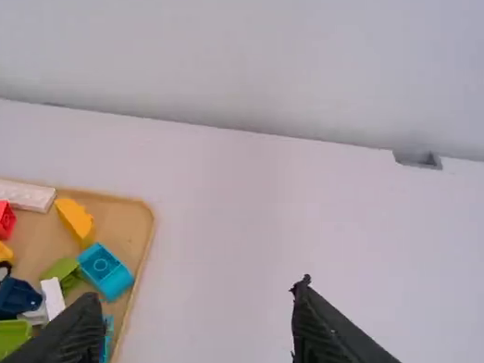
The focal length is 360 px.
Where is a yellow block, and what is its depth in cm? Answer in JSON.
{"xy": [75, 219], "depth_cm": 38.6}
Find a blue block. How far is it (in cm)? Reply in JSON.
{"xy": [100, 266], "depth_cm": 36.5}
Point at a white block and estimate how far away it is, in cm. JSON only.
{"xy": [28, 196], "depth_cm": 43.0}
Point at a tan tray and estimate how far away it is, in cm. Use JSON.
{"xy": [41, 240], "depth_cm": 40.1}
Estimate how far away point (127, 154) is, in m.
0.51
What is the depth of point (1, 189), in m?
0.43
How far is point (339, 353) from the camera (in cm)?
6.5
